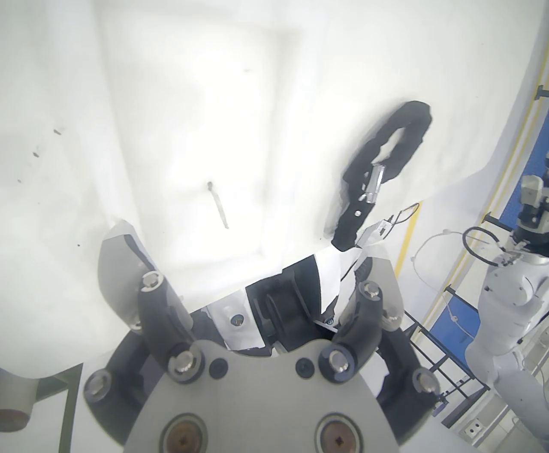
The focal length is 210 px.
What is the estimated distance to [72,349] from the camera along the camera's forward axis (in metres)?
0.236

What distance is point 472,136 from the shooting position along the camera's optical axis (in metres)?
0.383

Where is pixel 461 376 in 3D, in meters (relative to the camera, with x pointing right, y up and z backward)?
(2.786, -2.151, -2.643)

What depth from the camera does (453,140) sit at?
0.361 metres

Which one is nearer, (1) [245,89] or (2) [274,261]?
(1) [245,89]

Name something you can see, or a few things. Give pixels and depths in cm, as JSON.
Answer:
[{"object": "key", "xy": [219, 207], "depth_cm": 21.0}]

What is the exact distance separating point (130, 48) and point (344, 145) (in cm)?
23.0

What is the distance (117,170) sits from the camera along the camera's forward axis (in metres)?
0.160

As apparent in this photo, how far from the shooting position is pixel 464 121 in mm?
345

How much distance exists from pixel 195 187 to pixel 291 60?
0.141 meters

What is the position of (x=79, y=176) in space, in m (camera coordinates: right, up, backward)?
(-0.148, 0.039, -0.154)

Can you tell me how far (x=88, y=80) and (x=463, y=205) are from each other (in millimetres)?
2964

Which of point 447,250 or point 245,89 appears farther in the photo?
point 447,250

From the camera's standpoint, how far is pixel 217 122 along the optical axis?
16.7 cm

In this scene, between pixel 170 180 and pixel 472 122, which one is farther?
pixel 472 122

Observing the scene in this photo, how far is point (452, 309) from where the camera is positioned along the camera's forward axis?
329.4 cm

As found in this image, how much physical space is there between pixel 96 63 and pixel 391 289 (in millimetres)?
220

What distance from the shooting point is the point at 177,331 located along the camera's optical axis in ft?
0.230
